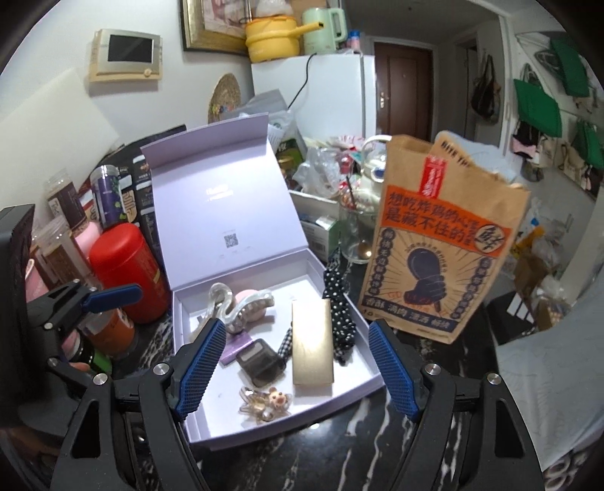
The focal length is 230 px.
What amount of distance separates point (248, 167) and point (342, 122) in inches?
25.68

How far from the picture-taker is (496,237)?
0.16 metres

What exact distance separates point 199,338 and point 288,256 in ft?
0.87

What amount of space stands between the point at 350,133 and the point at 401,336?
0.83 meters

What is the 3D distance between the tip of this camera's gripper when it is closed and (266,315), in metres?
0.22

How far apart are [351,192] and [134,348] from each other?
45.6 centimetres

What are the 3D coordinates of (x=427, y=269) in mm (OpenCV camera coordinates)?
(142, 12, 225)

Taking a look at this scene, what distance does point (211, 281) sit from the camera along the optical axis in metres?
0.33

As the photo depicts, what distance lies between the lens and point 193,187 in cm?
34.1

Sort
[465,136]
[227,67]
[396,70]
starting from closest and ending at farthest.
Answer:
[227,67], [465,136], [396,70]

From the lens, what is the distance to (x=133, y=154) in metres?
0.33

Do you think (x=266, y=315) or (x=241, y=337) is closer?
(x=241, y=337)

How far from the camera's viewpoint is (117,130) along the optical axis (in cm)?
36.5

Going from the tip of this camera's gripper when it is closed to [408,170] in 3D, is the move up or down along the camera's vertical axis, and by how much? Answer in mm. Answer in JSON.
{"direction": "up", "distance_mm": 113}

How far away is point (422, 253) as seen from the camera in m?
0.22

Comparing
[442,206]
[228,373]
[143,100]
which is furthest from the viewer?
[143,100]

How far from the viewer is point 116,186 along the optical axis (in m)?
0.30

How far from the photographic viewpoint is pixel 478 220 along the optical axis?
16.4 cm

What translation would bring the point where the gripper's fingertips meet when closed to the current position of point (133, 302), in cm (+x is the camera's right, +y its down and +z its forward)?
(-14.8, 0.4, 4.0)

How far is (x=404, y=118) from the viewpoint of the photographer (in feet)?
9.30

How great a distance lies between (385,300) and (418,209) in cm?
13.1

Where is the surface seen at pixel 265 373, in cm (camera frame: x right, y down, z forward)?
(-3.6, 13.2, 24.2)

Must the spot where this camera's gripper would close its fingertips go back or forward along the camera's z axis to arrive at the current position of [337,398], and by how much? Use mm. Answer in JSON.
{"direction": "forward", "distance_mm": 63}

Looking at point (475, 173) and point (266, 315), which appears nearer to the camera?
point (475, 173)

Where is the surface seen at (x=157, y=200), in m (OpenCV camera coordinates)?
(-0.230, -0.095, 0.326)

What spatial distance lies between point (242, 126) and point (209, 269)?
24.3 centimetres

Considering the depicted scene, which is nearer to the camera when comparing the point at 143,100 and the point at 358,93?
the point at 143,100
